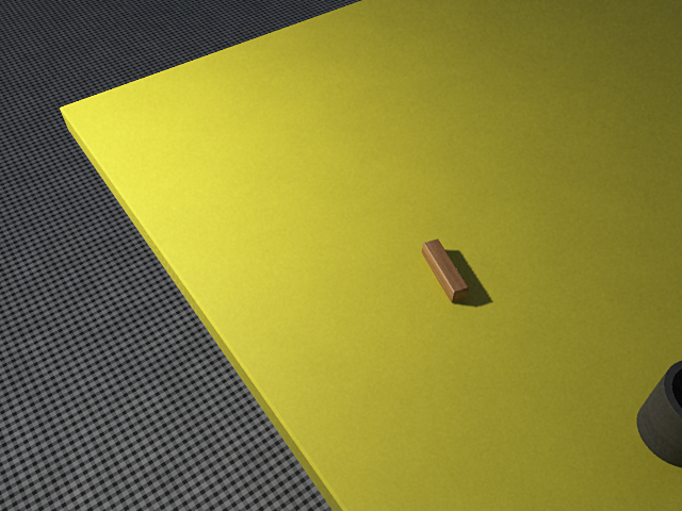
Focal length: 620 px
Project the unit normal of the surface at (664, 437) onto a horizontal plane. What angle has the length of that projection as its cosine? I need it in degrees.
1

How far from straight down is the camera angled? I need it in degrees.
41

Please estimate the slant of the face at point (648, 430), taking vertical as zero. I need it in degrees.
2

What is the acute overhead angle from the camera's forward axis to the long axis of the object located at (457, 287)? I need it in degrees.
20

